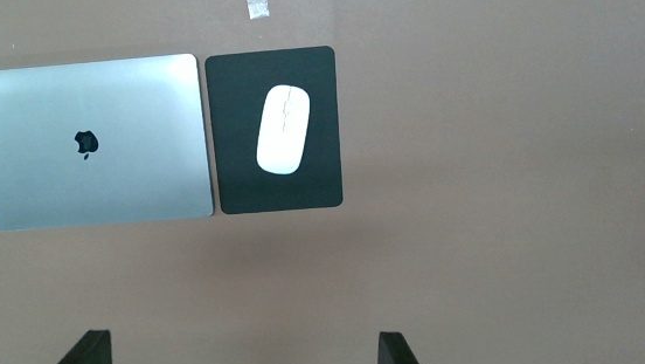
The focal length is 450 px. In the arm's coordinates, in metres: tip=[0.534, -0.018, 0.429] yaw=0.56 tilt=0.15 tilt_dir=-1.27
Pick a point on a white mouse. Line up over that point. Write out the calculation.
White mouse: at (283, 131)
Where the gripper would land: (279, 141)
Offset right in the picture ≈ 0.006 m
Offset up in the picture ≈ 0.013 m
Picture right, in the arm's axes = (cos(yaw), sin(yaw)) = (cos(0.56), sin(0.56)) = (0.847, 0.531)
Picture up, in the arm's axes = (-sin(yaw), cos(yaw)) = (-0.531, 0.847)
Move = offset right * picture right + offset up * picture up = 0.006 * (0.847, 0.531) + 0.013 * (-0.531, 0.847) = (-0.002, 0.014) m
New position = tip + move = (0.534, -0.018) + (-0.002, 0.014) = (0.532, -0.004) m
Distance to move = sqrt((-0.002)^2 + 0.014^2) = 0.014 m
Lined up already (within 0.02 m)? 0.014 < 0.02, so yes
